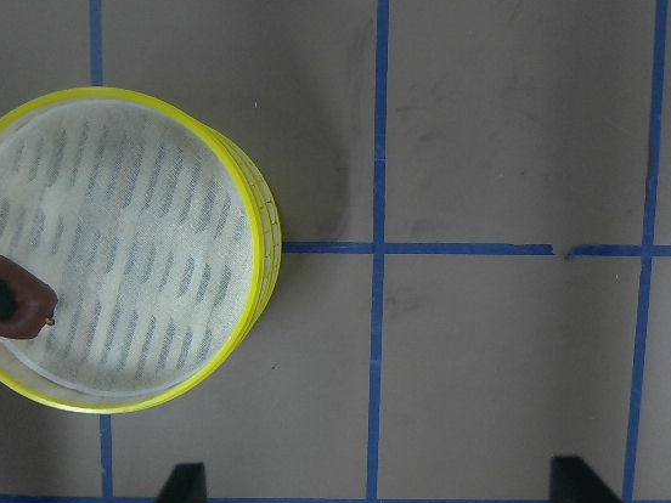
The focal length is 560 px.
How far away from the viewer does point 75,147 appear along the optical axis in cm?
39.5

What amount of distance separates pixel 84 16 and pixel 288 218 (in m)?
0.241

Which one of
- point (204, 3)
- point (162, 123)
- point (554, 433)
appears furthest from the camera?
point (554, 433)

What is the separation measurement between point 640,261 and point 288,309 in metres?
0.316

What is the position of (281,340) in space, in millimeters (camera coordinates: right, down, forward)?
(-49, 80, 504)

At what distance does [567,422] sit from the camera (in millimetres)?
512

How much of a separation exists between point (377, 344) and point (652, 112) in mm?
313

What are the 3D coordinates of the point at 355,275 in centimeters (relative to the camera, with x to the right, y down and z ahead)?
(1.8, 2.1, 49.8)

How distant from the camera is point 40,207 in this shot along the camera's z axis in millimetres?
405

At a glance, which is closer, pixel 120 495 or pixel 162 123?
pixel 162 123

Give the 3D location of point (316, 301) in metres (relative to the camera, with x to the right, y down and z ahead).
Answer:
(-0.017, 0.045, 0.500)

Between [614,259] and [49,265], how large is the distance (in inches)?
18.35

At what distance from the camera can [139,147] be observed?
39.7 centimetres

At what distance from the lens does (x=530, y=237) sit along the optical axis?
496mm

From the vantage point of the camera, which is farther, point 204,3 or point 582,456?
point 582,456

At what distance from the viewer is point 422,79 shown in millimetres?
482

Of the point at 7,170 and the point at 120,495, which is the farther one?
the point at 120,495

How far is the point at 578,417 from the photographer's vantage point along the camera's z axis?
51.2 cm

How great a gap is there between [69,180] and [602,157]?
17.02 inches

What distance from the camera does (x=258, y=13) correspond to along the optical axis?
477 mm

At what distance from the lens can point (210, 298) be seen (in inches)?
16.26

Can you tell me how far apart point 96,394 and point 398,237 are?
0.272 metres

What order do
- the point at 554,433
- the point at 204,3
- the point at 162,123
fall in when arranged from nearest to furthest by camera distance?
the point at 162,123 → the point at 204,3 → the point at 554,433
